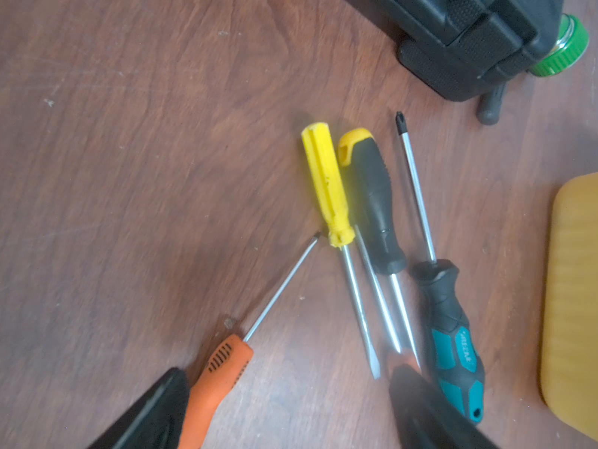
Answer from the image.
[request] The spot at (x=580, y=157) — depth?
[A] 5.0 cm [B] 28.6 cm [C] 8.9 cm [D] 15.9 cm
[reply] [B] 28.6 cm
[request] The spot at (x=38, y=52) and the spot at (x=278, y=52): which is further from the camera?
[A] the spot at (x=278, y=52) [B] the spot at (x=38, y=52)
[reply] [A] the spot at (x=278, y=52)
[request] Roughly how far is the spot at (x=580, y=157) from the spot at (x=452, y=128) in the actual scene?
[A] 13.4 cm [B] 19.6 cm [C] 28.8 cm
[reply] [B] 19.6 cm
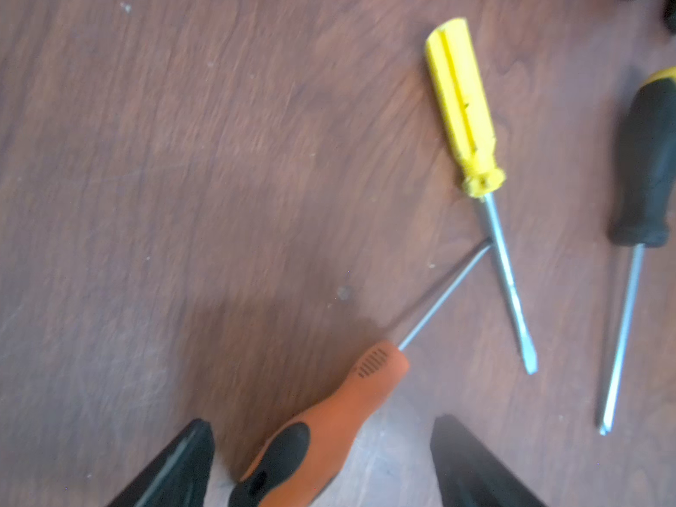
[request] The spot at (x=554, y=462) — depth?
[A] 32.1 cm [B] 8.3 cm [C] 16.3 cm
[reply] [C] 16.3 cm
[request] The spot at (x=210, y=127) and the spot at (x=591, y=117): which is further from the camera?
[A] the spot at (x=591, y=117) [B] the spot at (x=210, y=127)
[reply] [A] the spot at (x=591, y=117)
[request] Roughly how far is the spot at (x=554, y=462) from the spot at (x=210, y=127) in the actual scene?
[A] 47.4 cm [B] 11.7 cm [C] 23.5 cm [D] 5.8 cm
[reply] [C] 23.5 cm
